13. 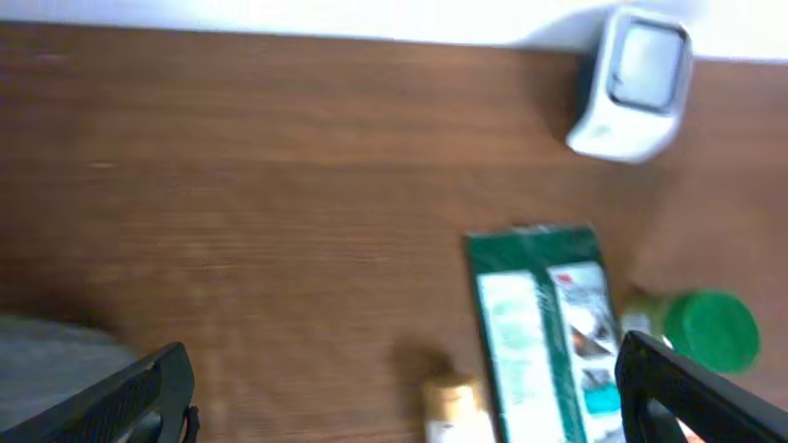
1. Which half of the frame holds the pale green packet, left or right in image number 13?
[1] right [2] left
[1] right
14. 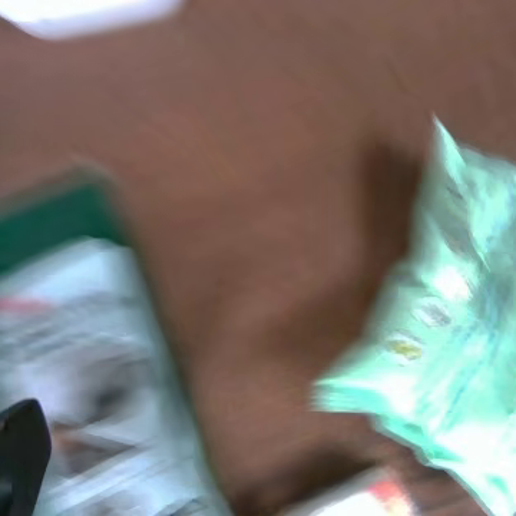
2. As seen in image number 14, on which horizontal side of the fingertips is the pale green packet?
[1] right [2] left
[1] right
